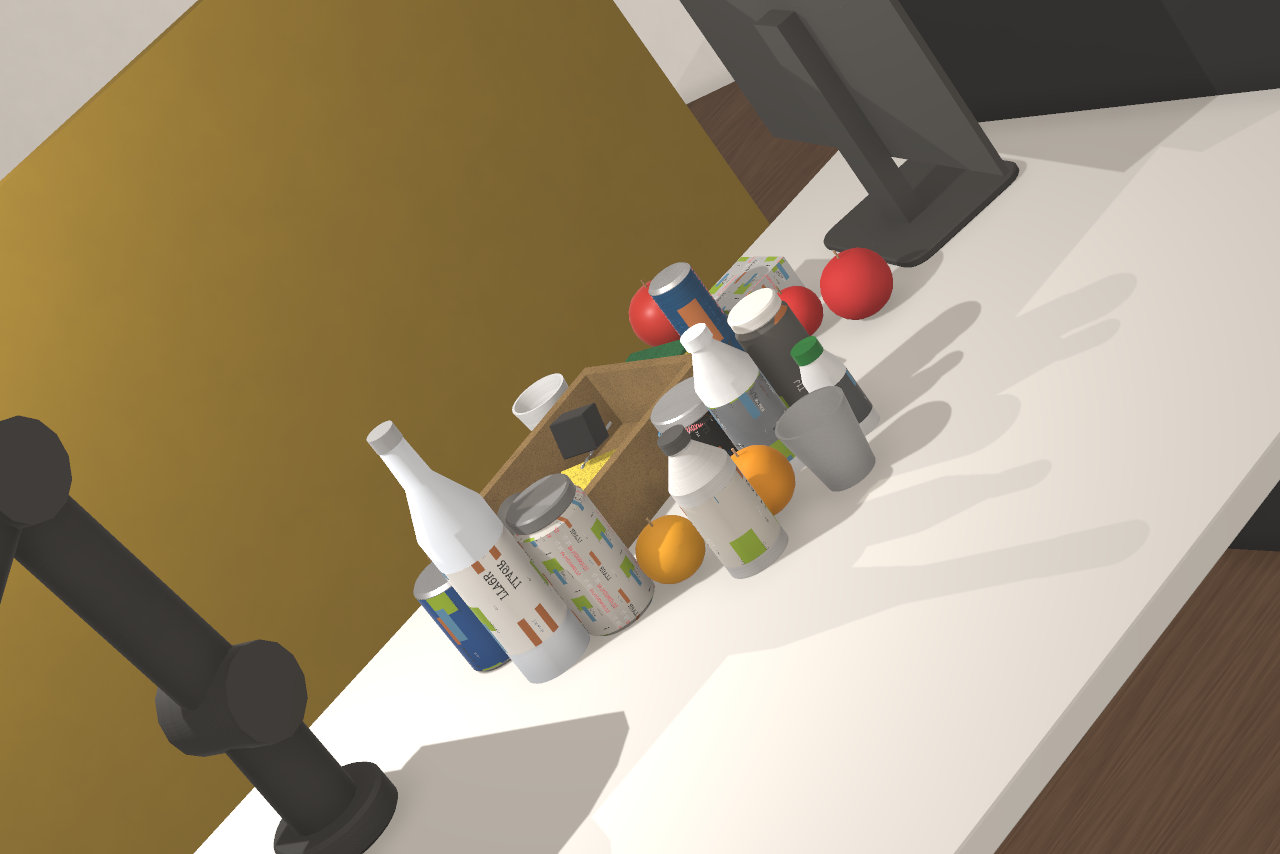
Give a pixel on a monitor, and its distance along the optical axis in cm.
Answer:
(864, 111), 317.1 cm

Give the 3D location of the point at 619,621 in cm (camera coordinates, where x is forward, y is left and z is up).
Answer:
(288.1, 2.0, -18.9)

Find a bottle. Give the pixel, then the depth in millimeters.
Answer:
(721,504), 2787 millimeters

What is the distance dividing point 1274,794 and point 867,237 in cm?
75.1

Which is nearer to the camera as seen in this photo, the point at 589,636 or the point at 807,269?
the point at 589,636

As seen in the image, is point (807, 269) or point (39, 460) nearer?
point (39, 460)

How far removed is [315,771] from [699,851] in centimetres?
49.7

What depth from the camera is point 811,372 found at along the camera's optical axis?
288.6 cm

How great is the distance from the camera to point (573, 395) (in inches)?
127.19

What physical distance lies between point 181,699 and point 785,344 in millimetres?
677

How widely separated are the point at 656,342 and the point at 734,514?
1.877ft

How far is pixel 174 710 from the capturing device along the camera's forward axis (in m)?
2.81

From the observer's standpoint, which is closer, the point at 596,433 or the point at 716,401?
the point at 716,401

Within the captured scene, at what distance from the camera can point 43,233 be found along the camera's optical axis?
10.764ft

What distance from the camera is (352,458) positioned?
3504 millimetres

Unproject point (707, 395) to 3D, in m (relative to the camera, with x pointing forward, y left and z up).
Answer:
(2.902, -0.066, 0.031)

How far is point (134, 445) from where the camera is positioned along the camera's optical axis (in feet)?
10.98

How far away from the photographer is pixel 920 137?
10.164ft

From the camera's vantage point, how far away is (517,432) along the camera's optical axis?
3634 millimetres
